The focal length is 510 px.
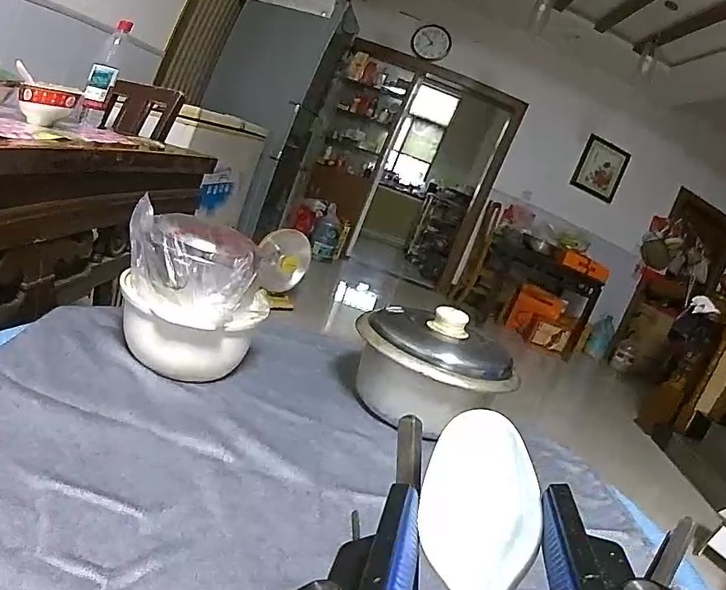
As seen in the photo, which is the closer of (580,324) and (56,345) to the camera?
(56,345)

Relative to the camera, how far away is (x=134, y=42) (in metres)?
1.972

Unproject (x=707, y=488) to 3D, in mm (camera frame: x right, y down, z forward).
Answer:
(1905, 1059, 2175)

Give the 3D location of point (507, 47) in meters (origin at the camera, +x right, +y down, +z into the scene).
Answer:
(1.256, -2.458, 4.335)

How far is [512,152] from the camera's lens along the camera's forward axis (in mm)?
4591

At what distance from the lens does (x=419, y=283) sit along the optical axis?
4888 millimetres

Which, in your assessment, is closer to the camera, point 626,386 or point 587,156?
point 626,386

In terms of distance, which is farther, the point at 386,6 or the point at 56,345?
the point at 386,6

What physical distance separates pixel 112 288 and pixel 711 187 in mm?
5554

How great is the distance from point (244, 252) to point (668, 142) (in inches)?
204.67

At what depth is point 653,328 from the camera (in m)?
4.402

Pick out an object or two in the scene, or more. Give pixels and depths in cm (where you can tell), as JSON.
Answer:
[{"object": "plastic-wrapped glass", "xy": [188, 320]}, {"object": "lidded metal pot", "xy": [434, 361], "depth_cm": 56.0}, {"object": "grey cloth", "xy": [65, 505], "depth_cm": 30.2}, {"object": "white plastic spoon", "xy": [479, 529], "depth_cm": 10.5}]

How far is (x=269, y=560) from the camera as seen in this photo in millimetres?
327

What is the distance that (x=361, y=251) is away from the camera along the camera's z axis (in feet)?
17.042

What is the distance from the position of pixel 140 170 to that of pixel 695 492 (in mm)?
2880

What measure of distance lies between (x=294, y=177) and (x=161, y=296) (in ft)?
10.478

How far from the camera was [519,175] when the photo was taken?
15.186 feet

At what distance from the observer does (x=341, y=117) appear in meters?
4.737
